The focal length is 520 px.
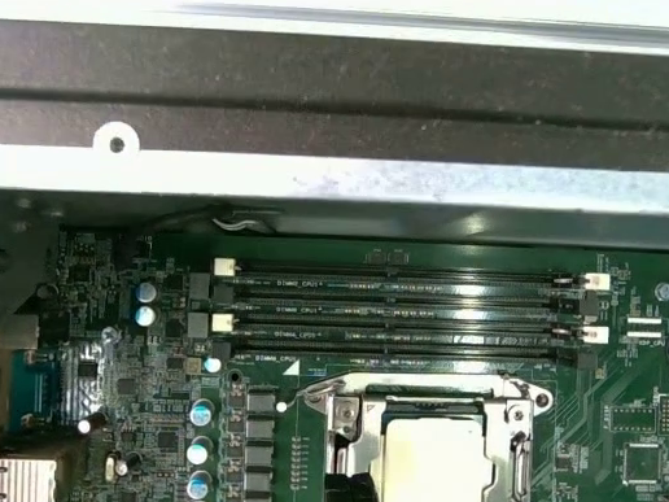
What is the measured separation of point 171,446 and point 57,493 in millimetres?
43

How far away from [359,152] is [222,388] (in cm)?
16.2

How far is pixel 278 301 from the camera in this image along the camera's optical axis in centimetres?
20.3

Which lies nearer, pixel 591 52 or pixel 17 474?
pixel 591 52

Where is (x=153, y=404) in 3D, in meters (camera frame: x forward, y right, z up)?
(0.197, -0.072, -0.061)

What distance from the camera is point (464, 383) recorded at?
20.8cm

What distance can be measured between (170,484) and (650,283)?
0.706 feet

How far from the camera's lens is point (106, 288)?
0.198 metres

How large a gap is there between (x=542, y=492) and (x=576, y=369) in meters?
0.053

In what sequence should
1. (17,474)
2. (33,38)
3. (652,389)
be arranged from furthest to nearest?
(652,389)
(17,474)
(33,38)

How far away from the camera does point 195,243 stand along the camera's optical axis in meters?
0.203

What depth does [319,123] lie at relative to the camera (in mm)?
59

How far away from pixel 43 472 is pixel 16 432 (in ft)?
0.090

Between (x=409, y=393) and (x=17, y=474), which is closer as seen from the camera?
(x=17, y=474)

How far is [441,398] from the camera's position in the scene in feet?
0.673

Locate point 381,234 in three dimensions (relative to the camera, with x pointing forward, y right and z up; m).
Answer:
(0.209, 0.019, 0.007)

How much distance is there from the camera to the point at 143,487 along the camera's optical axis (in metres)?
0.195

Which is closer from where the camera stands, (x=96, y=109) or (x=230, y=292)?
(x=96, y=109)

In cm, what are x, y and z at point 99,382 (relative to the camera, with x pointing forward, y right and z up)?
(19.6, -9.3, -5.2)

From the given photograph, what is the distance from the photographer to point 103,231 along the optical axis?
19.8 cm

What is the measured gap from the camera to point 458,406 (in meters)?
0.205

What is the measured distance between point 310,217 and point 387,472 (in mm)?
104

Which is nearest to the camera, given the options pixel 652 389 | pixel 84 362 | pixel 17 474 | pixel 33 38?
pixel 33 38
